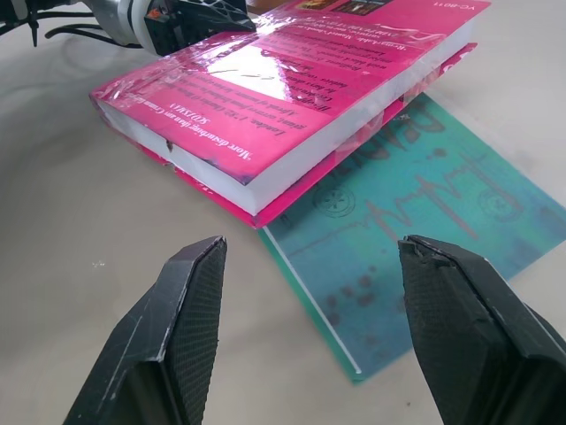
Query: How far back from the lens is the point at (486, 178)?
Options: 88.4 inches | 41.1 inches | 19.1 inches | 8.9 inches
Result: 8.9 inches
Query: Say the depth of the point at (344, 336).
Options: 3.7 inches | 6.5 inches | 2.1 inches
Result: 6.5 inches
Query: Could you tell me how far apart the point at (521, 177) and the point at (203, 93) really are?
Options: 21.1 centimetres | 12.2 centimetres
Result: 21.1 centimetres
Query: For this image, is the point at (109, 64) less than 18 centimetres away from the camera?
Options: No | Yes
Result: No
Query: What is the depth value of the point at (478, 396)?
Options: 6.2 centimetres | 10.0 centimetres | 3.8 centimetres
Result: 6.2 centimetres
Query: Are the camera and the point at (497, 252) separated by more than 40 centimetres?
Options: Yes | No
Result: No
